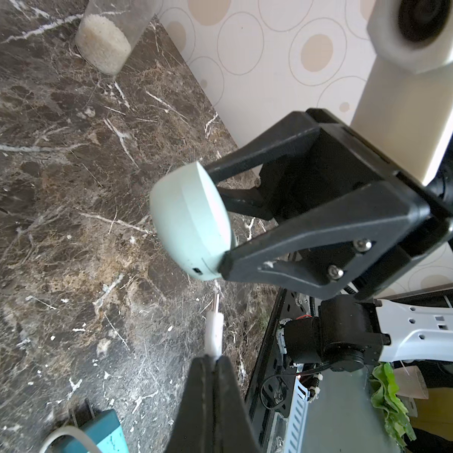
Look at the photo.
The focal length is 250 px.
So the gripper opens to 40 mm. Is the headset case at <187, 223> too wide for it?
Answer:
nope
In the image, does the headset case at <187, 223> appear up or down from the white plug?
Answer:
up
